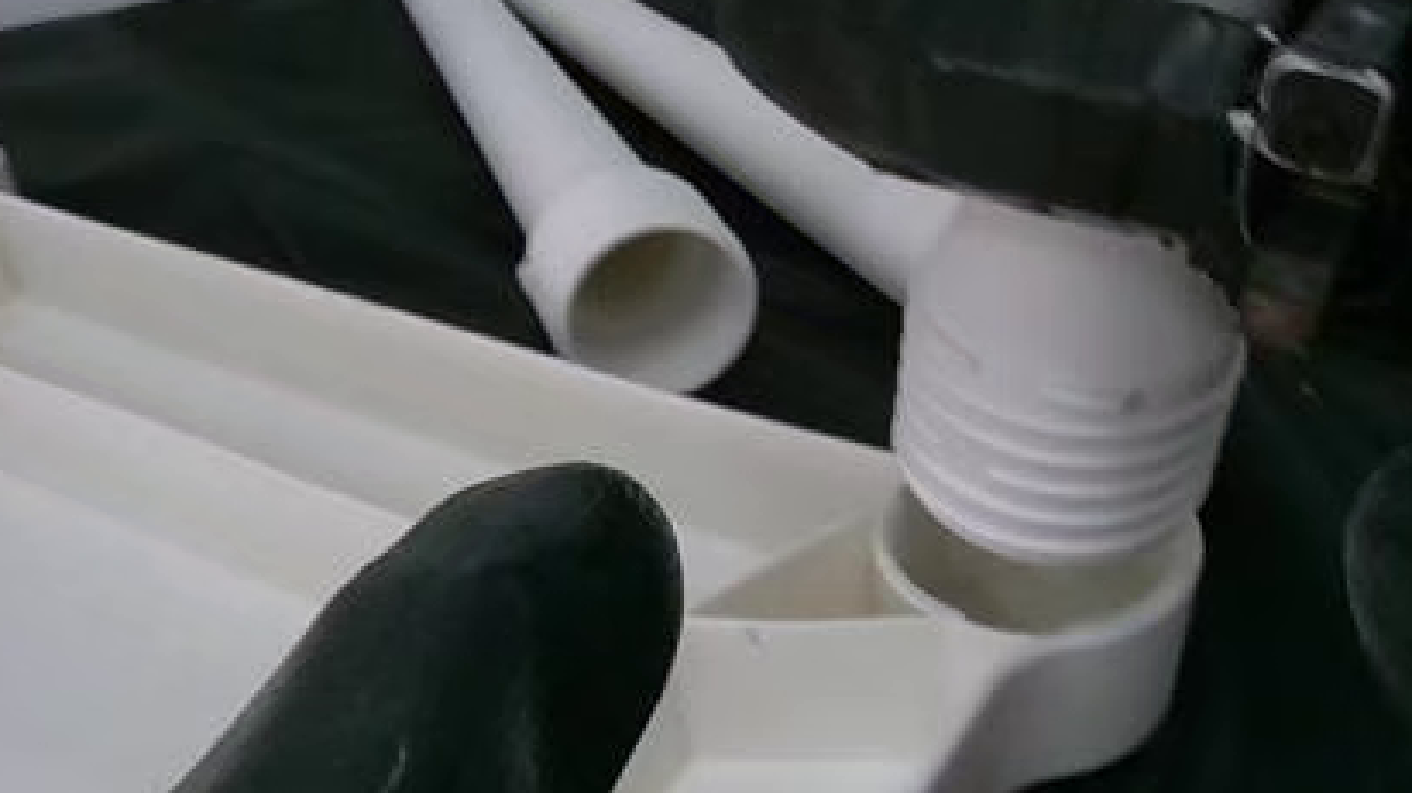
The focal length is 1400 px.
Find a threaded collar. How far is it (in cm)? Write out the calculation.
Location: (1063, 399)
Edge pixels: (900, 358), (1225, 428)
Size in pixels = sqrt((1225 - 900)**2 + (428 - 358)**2) = 332 px
Physical size ~ 5.3 cm
Depth = focal length * physical size / size in pixels = 1400 * 5.3 / 332 = 22.3 cm
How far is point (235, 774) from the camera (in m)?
0.063
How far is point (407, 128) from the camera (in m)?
0.495
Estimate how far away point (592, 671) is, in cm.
8.5
